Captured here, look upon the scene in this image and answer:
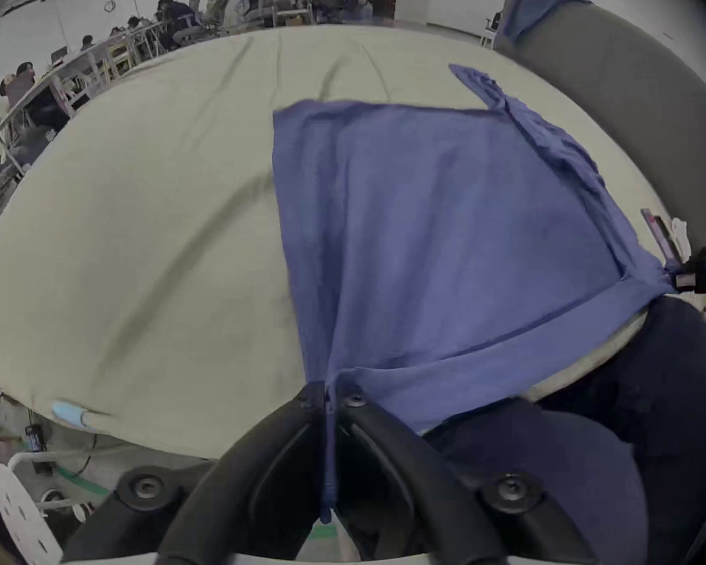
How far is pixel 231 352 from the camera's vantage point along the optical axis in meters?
0.16

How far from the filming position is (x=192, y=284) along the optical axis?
0.579 ft

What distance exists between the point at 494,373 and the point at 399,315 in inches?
3.68

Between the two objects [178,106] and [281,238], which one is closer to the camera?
[281,238]

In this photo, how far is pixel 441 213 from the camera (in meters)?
0.24

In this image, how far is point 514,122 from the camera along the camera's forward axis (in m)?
0.34

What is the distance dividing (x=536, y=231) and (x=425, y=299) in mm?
184

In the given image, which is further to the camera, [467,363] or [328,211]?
[328,211]

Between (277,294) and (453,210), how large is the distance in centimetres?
18.7

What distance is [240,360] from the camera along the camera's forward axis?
0.16 meters

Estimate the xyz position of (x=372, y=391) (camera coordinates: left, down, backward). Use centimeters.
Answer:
(-1.5, 7.5, -16.6)

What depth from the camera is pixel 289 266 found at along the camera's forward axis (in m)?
0.20

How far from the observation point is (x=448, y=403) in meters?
0.17

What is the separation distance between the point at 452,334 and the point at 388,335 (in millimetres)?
51

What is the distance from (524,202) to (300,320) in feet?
0.95

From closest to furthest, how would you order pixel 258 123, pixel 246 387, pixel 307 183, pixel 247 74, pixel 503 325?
pixel 246 387 → pixel 503 325 → pixel 307 183 → pixel 258 123 → pixel 247 74

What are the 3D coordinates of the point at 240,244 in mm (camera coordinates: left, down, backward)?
(93, -31, -196)

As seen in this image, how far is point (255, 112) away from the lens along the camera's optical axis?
0.972 ft

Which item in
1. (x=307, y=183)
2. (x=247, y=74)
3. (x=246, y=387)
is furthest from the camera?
(x=247, y=74)

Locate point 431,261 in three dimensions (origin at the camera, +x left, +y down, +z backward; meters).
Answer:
(-0.066, -0.017, -0.209)

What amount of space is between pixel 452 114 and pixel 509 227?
0.21 metres

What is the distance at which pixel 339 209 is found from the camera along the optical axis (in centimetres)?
22.6
